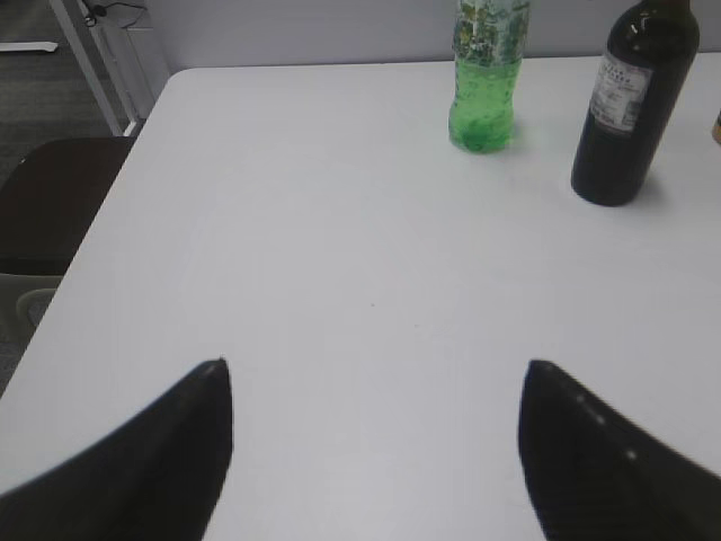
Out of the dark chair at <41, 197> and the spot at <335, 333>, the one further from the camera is the dark chair at <41, 197>.
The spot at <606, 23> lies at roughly 61.7 cm from the camera.
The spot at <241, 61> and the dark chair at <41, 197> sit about 38.4 cm from each other.
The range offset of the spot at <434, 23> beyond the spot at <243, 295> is 19.6 cm.
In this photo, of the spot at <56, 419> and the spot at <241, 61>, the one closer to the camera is the spot at <56, 419>.
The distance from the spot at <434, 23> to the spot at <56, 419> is 52.8 cm.
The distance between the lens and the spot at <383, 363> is 38.0 cm.
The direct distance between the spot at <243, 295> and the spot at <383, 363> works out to 12.4 cm.
